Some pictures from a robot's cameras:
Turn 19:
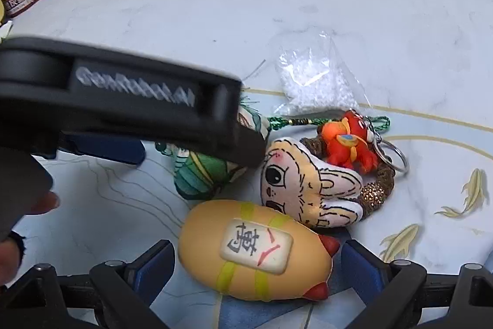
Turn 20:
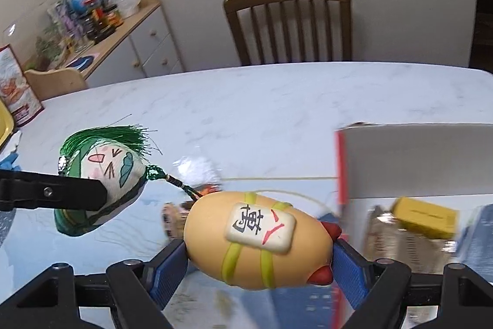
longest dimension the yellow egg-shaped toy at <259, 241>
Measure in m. around 0.064 meters
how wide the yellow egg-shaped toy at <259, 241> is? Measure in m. Probably around 0.041 meters.
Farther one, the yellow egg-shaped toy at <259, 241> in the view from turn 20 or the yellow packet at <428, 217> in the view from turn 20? It would be the yellow packet.
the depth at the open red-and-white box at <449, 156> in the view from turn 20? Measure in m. Its depth is about 0.312 meters.
